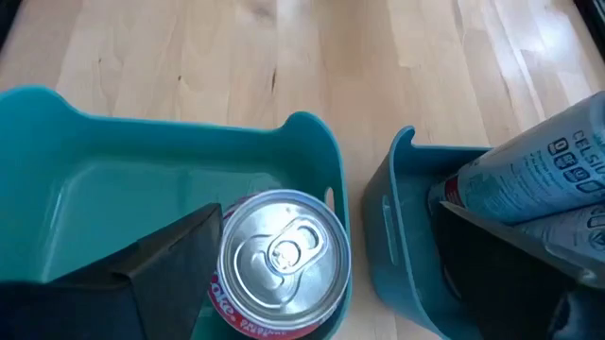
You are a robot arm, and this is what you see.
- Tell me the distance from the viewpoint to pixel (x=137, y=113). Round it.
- 0.26 m
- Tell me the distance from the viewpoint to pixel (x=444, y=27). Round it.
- 0.40 m
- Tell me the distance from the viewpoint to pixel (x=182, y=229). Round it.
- 0.08 m
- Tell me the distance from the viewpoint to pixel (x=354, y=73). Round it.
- 0.34 m
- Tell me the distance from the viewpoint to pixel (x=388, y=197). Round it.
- 0.21 m
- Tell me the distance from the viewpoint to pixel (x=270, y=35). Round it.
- 0.33 m
